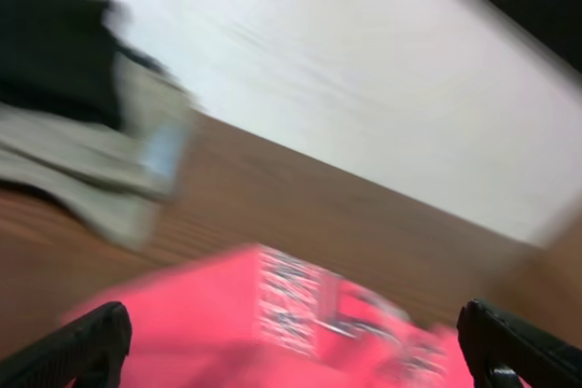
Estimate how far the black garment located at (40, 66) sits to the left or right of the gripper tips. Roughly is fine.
Lining my fingers up with the black garment located at (40, 66) takes a sideways move of 0.21m to the left.
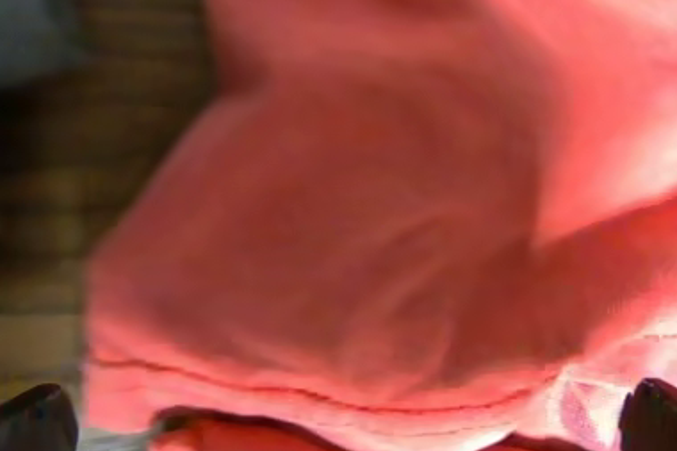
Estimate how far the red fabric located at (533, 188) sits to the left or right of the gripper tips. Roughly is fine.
Lining my fingers up with the red fabric located at (533, 188) takes a sideways move of 0.04m to the right.
